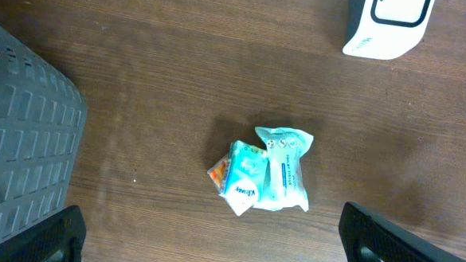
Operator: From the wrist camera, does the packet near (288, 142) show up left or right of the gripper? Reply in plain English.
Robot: I'd say right.
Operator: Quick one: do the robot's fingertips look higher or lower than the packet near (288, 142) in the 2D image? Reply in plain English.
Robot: In the 2D image, the robot's fingertips appear lower than the packet near (288, 142).
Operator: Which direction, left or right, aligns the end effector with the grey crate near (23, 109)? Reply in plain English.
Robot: Pretty sure it's left.
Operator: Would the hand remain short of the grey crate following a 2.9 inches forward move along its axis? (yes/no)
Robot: yes
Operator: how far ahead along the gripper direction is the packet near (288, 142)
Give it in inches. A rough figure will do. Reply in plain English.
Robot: 9 inches forward.
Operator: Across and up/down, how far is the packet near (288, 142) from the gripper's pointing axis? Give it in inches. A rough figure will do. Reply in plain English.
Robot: Go 4 inches right and 4 inches down.
